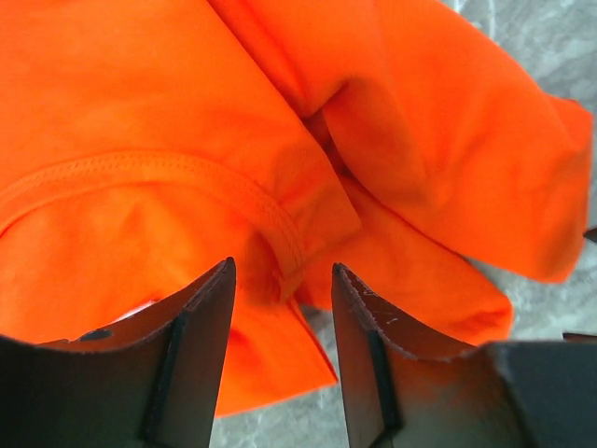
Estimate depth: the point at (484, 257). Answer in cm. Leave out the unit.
21.7
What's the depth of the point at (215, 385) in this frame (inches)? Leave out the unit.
4.6
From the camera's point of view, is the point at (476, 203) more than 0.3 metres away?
No.
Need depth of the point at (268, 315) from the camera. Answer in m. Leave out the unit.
0.197
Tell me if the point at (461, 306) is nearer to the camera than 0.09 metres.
No.
